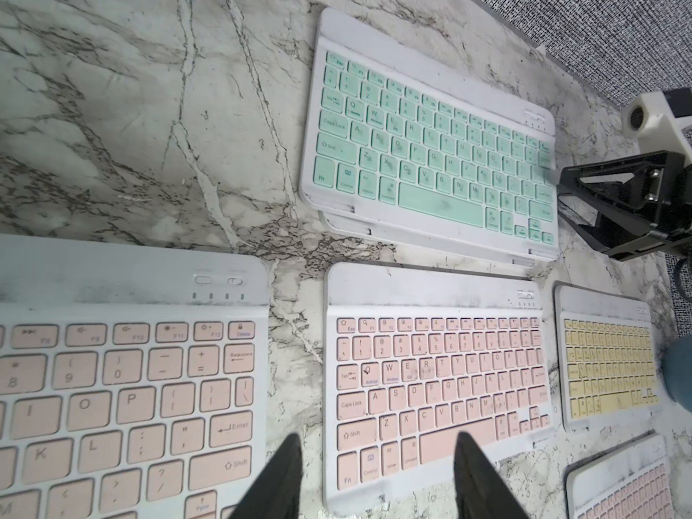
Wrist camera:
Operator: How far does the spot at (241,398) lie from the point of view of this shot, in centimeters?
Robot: The estimated depth of the spot at (241,398) from the camera is 18.0 centimeters.
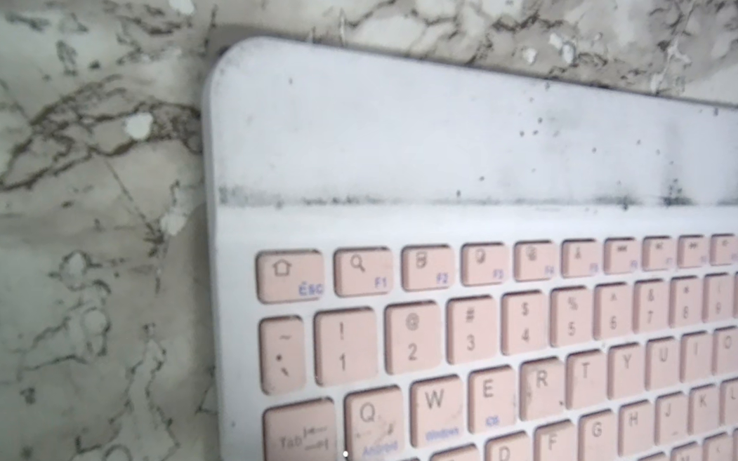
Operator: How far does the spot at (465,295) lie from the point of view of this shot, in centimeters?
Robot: The estimated depth of the spot at (465,295) from the camera is 11.2 centimeters.
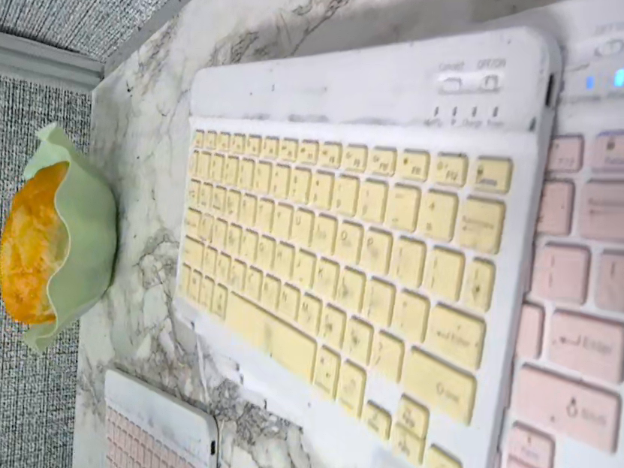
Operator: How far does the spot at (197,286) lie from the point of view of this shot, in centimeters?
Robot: The estimated depth of the spot at (197,286) from the camera is 31.9 centimeters.
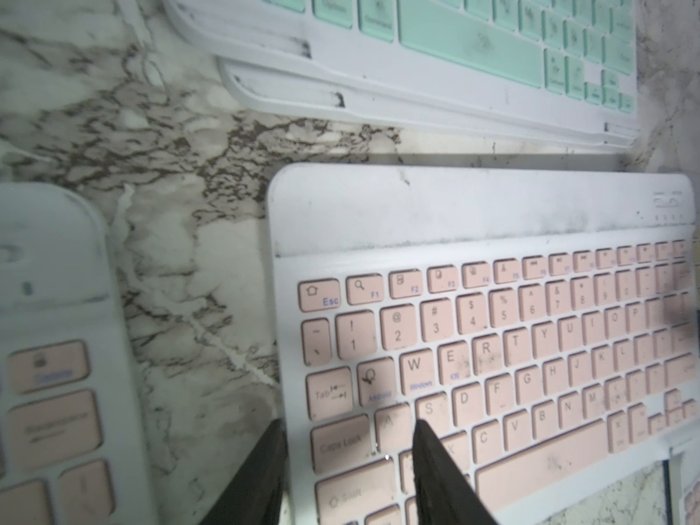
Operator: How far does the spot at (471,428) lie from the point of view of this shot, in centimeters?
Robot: The estimated depth of the spot at (471,428) from the camera is 11.1 centimeters.
